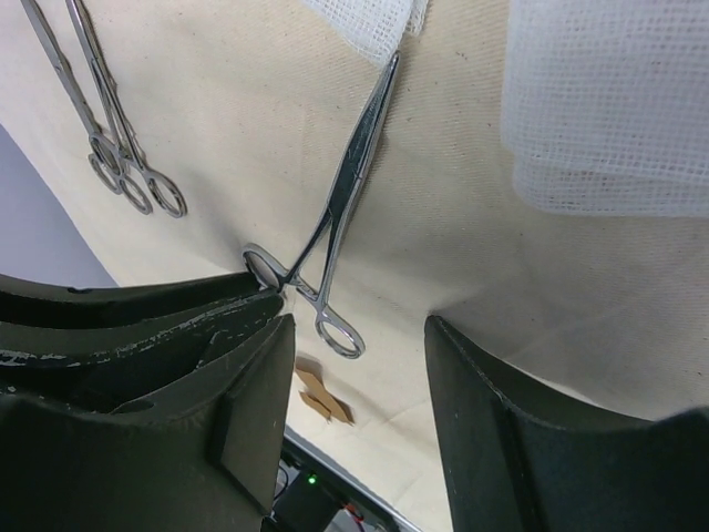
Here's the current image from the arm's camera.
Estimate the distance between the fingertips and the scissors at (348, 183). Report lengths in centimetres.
5 cm.

